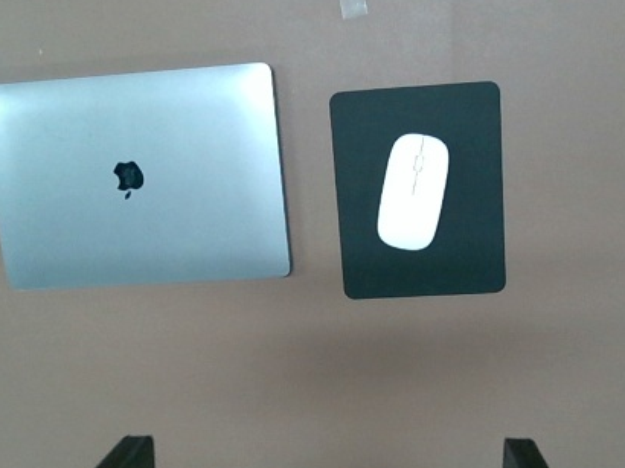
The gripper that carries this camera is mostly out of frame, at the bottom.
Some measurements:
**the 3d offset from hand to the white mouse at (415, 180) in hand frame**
Right 2.2 inches, up 2.9 inches, forward 16.6 inches

